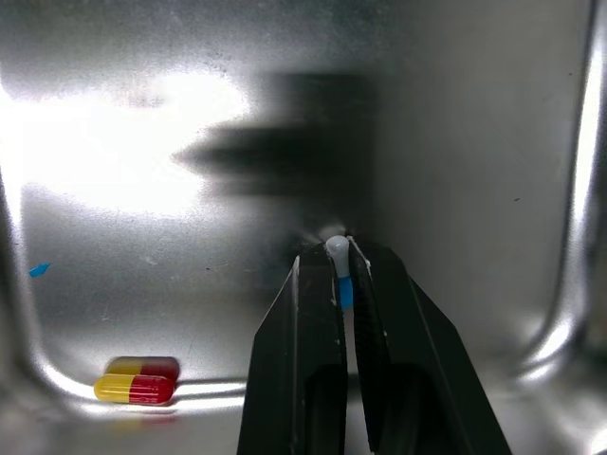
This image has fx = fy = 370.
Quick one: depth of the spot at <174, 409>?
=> ~105 millimetres
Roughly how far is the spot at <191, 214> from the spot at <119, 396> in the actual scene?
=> ~55 millimetres
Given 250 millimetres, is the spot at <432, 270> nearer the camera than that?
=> Yes
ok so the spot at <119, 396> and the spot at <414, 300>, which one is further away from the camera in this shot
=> The spot at <119, 396>
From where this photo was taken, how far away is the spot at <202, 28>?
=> ~86 millimetres
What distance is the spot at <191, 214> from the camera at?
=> ~96 millimetres
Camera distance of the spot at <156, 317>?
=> ~101 millimetres
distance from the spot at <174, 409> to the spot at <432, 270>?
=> ~84 millimetres
